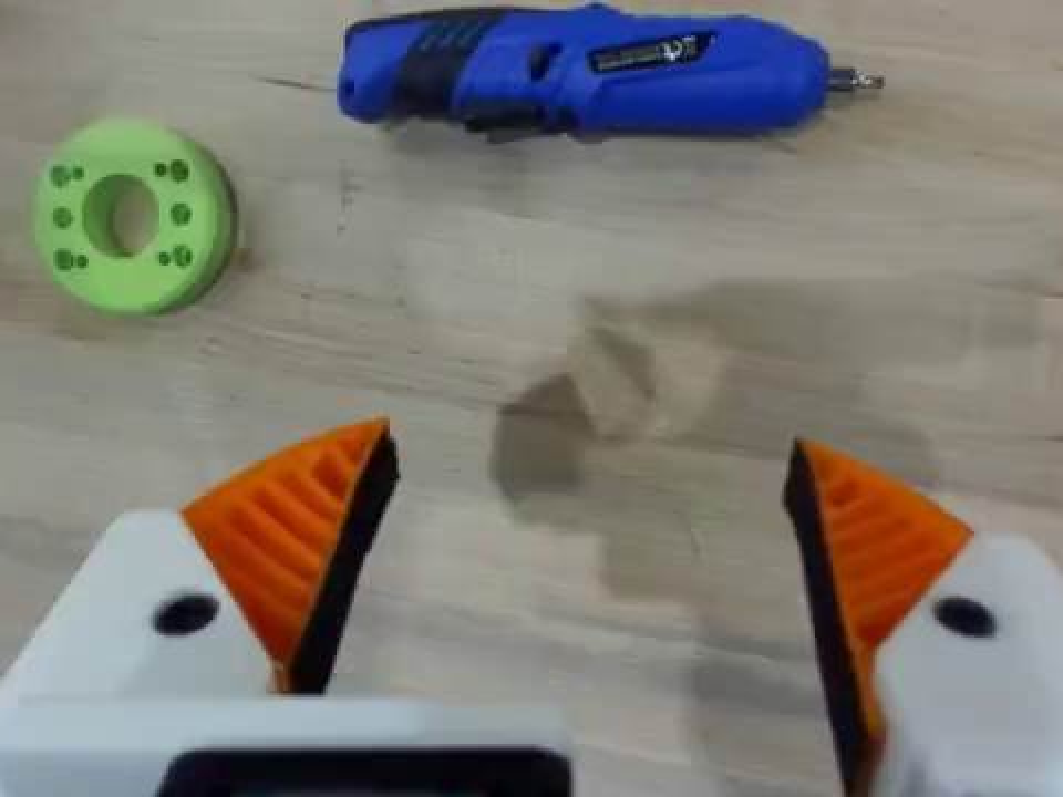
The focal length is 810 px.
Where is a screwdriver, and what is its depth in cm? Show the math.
Pixel: (583, 71)
Opposite edges: (339, 71), (853, 71)
Span in pixels = 853 − 339 = 514 px
Physical span ≈ 21.8 cm
Distance = focal length × physical span ÷ span in pixels = 810 × 21.8 ÷ 514 = 34.4 cm
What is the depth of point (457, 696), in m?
0.386
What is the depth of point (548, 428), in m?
0.376
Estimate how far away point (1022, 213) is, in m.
0.351
